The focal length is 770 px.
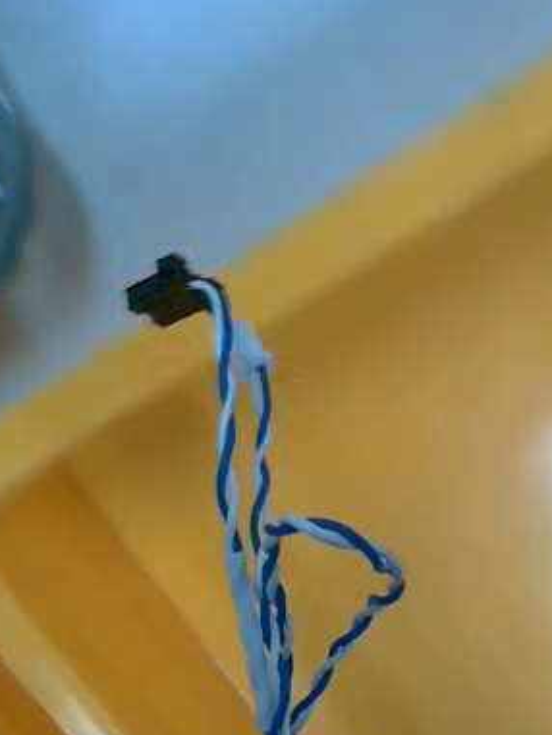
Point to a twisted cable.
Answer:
(244, 452)

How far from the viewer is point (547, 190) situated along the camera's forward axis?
238 mm

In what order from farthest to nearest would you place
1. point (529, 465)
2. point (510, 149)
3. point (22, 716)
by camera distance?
point (529, 465) > point (22, 716) > point (510, 149)

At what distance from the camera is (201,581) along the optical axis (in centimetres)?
27.2

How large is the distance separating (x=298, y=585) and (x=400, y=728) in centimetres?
7.4

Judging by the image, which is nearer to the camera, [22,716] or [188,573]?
[22,716]

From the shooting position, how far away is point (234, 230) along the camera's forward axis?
246 mm

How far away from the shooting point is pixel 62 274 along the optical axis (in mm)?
250

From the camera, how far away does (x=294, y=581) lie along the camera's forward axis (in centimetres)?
27.1

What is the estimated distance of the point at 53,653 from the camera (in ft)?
0.681

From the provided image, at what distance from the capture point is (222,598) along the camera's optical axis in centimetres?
27.5

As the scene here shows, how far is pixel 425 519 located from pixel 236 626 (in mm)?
81

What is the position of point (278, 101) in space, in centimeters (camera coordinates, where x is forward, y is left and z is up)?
(23.6, -0.1, 8.1)

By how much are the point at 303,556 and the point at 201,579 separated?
3.8 centimetres

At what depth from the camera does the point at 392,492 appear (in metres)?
0.263

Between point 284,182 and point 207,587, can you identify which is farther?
point 207,587

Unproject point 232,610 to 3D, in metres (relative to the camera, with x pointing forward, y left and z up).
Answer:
(0.277, 0.016, -0.090)
